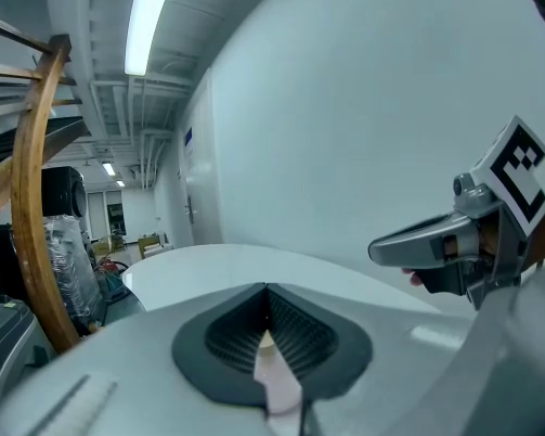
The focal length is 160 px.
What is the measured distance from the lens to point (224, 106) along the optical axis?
0.859 metres

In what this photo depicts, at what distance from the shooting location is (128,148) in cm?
208.4

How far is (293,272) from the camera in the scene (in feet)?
1.653

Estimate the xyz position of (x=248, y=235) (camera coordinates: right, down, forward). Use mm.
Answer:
(-129, 99, 891)

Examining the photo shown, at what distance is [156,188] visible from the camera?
3278mm

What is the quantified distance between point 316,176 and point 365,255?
0.956ft

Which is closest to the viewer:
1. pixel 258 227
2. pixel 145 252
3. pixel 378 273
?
pixel 378 273

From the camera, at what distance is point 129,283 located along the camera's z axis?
17.55 inches

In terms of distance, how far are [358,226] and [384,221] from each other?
3.02 inches

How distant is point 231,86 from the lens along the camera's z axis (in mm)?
779

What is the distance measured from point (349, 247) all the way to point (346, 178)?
0.214 m

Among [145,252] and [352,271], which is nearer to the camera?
[352,271]

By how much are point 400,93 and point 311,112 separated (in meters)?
0.281

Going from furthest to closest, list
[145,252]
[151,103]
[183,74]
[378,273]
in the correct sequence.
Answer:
1. [145,252]
2. [151,103]
3. [183,74]
4. [378,273]

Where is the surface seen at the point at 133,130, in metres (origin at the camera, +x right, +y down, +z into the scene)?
(-2.066, -1.264, 1.778)

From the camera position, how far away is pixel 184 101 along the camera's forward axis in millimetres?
1415

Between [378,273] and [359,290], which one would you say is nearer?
[359,290]

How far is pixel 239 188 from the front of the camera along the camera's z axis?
87.5cm

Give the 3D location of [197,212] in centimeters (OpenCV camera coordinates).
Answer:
(-72.8, -5.0, 151.3)

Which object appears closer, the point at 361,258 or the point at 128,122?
the point at 361,258

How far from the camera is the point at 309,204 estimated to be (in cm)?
57.3

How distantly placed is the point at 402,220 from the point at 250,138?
700 mm

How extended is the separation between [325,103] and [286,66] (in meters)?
0.267
